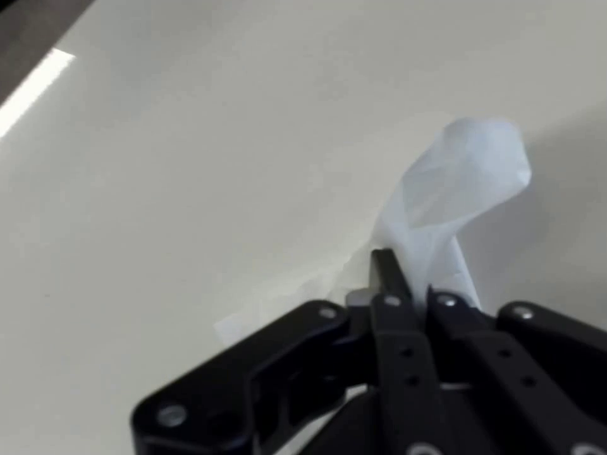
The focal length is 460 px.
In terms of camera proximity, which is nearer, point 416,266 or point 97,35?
point 416,266

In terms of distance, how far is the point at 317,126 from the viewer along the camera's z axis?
20.3 centimetres

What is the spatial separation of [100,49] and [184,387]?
0.173 metres

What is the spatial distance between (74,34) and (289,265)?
0.142 m

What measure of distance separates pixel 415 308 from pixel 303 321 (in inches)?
1.32

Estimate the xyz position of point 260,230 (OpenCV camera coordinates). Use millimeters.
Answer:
(-20, 1, 220)

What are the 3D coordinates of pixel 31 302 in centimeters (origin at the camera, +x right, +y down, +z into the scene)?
(-14.5, 4.0, 24.8)

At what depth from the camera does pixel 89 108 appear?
8.49 inches

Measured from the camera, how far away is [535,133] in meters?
0.191

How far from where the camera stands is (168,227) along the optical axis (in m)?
0.226

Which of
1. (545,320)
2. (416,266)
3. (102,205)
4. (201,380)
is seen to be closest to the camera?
(201,380)

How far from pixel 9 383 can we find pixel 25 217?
103mm

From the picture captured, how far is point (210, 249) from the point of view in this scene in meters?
0.226

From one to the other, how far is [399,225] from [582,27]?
0.108 metres

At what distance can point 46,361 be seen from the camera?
257 mm

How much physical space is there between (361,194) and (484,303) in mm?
76

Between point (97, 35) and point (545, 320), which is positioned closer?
point (545, 320)

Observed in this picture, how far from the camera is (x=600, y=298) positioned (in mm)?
205

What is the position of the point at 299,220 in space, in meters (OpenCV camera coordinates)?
(-0.002, -0.003, 0.215)

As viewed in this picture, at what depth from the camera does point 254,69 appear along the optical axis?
0.657ft

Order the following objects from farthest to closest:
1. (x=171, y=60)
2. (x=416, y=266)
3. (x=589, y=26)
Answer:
1. (x=171, y=60)
2. (x=589, y=26)
3. (x=416, y=266)

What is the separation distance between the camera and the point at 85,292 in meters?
0.242

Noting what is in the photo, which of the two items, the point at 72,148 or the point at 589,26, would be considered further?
the point at 72,148
